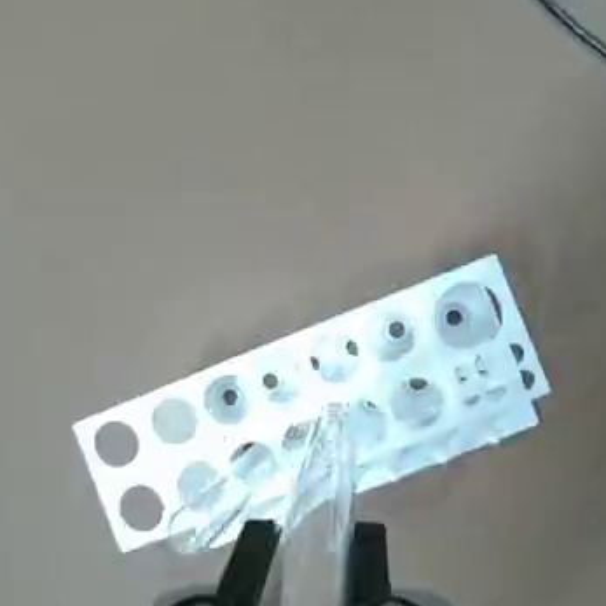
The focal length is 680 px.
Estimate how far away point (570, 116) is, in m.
0.395
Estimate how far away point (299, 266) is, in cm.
41.3
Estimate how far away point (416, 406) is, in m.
0.314
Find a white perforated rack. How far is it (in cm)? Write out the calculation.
Position in the image: (432, 367)
Edge pixels: (103, 504), (528, 334)
Size in the image = √((528 − 103)² + (504 − 334)²) = 458 px
True size ≈ 22.0 cm
Depth = focal length × true size / size in the image = 680 × 22.0 / 458 = 32.7 cm
